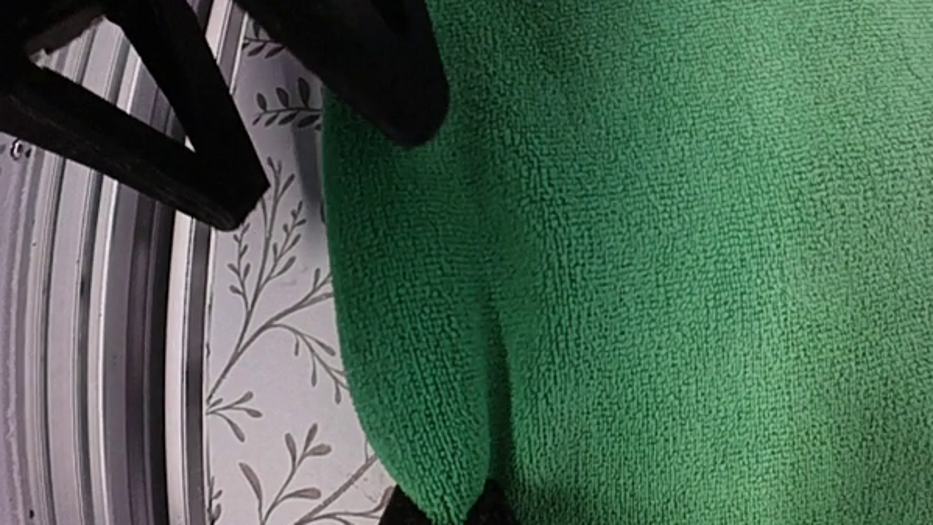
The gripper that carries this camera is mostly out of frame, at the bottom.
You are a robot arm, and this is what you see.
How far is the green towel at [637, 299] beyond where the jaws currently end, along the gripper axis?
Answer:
1.3 centimetres
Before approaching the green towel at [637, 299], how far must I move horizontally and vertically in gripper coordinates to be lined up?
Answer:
3.3 centimetres right, 3.8 centimetres up
